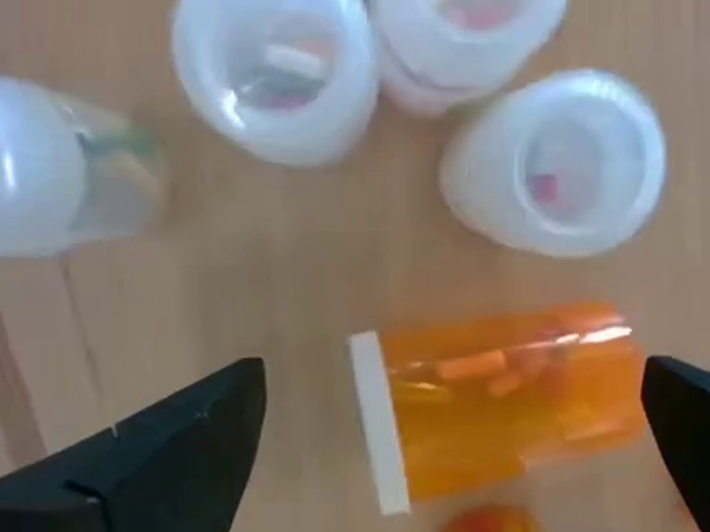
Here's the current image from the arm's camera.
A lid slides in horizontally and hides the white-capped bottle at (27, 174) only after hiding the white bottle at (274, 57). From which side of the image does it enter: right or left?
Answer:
right
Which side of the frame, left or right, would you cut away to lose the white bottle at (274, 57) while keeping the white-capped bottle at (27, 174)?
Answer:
right
